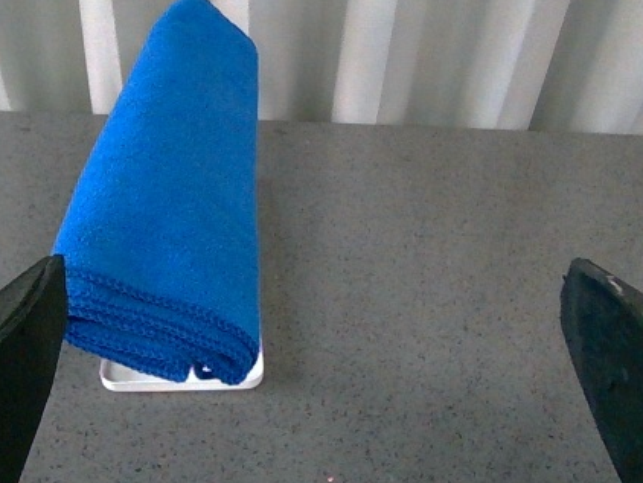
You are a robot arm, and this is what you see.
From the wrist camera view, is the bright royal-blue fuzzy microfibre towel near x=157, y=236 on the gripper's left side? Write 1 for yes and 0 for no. 1
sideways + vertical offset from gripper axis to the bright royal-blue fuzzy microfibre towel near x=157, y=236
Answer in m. left 0.053 metres, then down 0.103 metres
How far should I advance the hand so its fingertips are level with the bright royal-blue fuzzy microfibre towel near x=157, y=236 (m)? 0.145 metres
